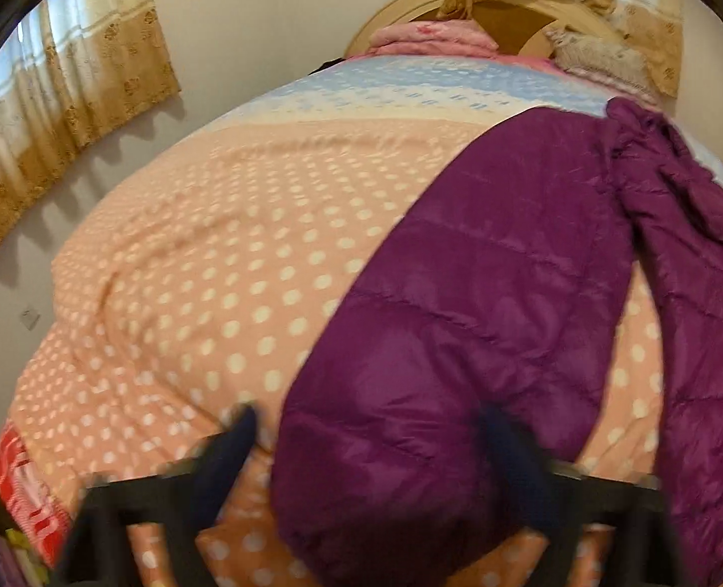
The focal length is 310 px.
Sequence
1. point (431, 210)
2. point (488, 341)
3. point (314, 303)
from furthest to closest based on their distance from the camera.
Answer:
point (431, 210) > point (314, 303) > point (488, 341)

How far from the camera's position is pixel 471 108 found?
0.375m

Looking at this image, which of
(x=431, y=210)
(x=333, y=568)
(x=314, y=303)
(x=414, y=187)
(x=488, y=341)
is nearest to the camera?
(x=333, y=568)

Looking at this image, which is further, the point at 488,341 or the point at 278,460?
the point at 488,341

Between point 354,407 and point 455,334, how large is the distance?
0.183 ft

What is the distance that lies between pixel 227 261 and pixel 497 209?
0.607ft

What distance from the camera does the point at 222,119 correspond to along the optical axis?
564 mm

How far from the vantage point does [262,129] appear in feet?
1.348

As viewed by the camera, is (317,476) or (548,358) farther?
(548,358)

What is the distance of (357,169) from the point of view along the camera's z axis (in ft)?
0.852

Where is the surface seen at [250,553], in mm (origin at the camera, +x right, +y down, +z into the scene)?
(-44, 100, 82)

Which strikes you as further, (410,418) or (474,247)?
(474,247)

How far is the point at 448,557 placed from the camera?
0.247 feet

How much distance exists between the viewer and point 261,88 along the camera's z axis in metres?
1.625

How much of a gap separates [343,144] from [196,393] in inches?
10.99

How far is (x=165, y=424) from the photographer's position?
12.3 centimetres

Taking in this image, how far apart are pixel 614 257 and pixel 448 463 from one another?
0.169 metres

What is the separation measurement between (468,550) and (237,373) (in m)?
0.128

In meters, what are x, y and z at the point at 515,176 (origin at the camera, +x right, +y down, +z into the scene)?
(0.119, -0.094, 0.208)

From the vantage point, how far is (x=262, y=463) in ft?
0.360

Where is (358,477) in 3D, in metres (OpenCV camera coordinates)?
(-0.001, 0.067, 0.099)

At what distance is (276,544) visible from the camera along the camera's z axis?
0.281ft

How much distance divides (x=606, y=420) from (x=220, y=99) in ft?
6.460
